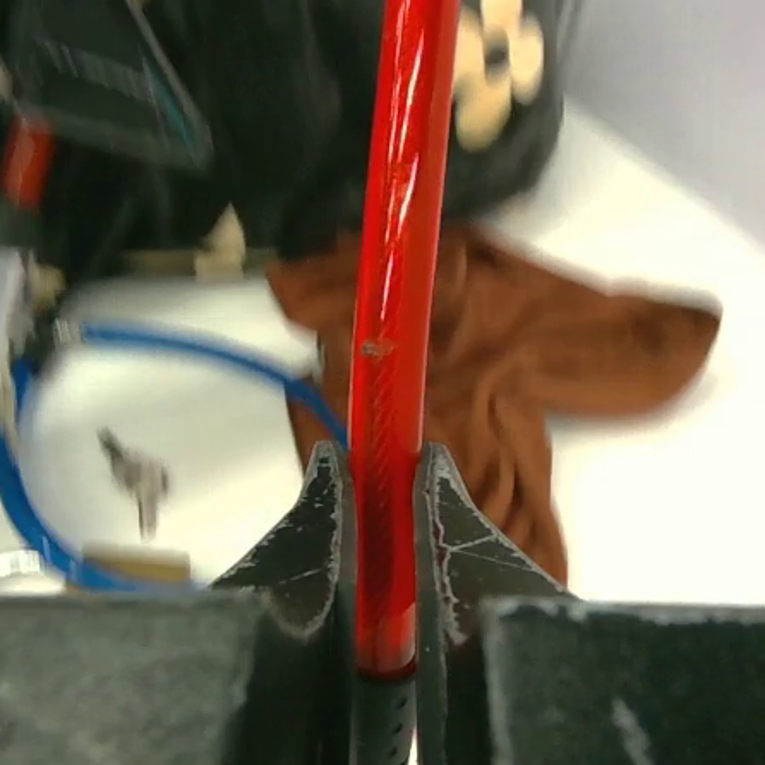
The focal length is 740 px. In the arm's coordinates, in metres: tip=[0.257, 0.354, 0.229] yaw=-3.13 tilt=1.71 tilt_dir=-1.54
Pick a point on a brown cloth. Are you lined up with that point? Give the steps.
Brown cloth: at (546, 347)
Where the gripper would land if it went straight down: (391, 458)
Error right in the image ≈ 0.119 m
Error up in the image ≈ 0.259 m
Image right, in the arm's axes = (cos(yaw), sin(yaw)) = (cos(-3.13), sin(-3.13)) = (-1.000, -0.012)
Image up, in the arm's axes = (-sin(yaw), cos(yaw)) = (0.012, -1.000)
Move = error right · image right + error up · image up = 0.119 · (-1.000, -0.012) + 0.259 · (0.012, -1.000) = (-0.116, -0.260) m
Target = tip + move = (0.257, 0.354) + (-0.116, -0.260) = (0.141, 0.094) m
Distance to move = √((-0.116)² + (-0.260)²) = 0.285 m
Lined up (within 0.02 m)? 0.285 ≥ 0.02, so no
